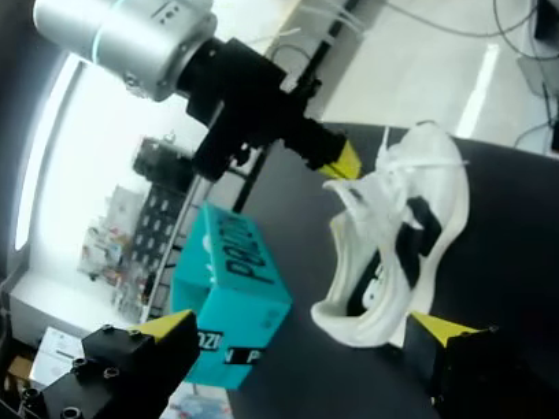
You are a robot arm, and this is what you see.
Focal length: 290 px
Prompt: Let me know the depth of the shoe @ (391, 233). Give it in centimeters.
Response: 27.6 cm

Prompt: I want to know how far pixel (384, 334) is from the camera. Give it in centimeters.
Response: 27.1 cm

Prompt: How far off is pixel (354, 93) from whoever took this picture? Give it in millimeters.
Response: 2226 mm

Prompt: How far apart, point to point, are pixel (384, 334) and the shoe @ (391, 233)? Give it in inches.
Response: 4.3 in

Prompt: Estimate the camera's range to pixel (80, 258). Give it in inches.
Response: 116.3 in

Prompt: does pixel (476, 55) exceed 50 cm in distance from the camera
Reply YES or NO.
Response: YES

